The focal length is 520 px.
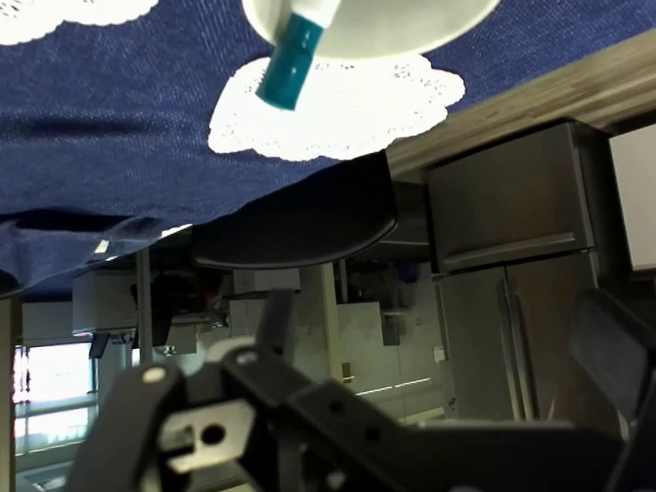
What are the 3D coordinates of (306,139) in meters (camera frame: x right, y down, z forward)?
(-0.024, -0.119, 0.578)

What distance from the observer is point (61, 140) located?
1.678ft

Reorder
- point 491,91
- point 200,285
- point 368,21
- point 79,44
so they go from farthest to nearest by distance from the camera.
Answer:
point 200,285, point 491,91, point 79,44, point 368,21

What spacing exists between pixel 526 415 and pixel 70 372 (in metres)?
5.04

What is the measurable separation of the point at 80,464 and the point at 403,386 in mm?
6582

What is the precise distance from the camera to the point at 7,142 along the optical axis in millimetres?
508

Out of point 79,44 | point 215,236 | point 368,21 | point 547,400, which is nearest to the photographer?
point 368,21

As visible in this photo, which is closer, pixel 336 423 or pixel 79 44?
pixel 336 423

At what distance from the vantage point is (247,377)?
108mm

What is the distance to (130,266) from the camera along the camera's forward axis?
6.08 m

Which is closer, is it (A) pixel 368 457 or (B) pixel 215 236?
(A) pixel 368 457

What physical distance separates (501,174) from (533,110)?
0.55 m

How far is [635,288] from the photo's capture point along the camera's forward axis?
3.04 meters

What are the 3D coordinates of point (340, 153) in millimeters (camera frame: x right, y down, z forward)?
(15, -114, 633)

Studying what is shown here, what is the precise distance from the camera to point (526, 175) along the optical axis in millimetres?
3197

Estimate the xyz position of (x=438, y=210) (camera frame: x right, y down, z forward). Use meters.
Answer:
(0.803, -0.255, 3.731)

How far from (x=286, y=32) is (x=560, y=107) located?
3.04 metres

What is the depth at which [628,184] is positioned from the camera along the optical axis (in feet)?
9.89

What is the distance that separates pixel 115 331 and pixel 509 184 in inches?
186.06

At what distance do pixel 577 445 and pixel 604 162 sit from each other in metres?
3.47

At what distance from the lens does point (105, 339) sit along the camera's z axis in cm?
613.0

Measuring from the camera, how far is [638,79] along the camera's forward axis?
2609mm

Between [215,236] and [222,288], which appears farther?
[222,288]
